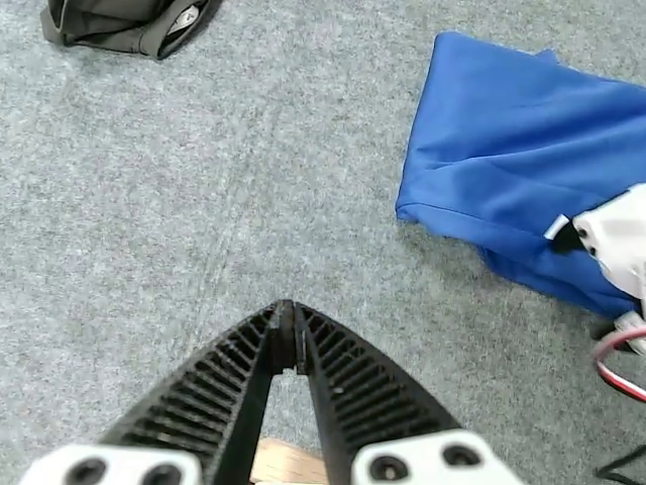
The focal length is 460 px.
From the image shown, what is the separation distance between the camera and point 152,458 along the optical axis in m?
0.07

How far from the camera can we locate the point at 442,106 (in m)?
0.31

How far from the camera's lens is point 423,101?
0.31 meters

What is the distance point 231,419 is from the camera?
0.09 meters

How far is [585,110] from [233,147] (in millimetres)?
233

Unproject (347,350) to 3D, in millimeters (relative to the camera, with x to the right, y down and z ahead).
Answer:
(9, 27, 108)

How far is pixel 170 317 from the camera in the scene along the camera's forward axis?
0.29m

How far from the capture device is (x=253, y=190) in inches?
12.02

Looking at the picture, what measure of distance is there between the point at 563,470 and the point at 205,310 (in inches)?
9.01

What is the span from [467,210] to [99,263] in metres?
0.23

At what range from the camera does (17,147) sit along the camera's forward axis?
1.044 ft

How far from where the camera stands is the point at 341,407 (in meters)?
0.09

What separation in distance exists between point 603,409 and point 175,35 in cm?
36.8

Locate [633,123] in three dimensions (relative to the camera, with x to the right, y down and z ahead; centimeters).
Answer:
(20.9, -7.3, 29.8)

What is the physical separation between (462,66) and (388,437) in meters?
0.29

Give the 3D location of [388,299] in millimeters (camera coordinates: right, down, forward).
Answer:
(48, 39, 286)

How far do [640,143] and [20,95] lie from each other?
0.42m

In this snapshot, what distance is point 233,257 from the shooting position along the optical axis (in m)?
0.29
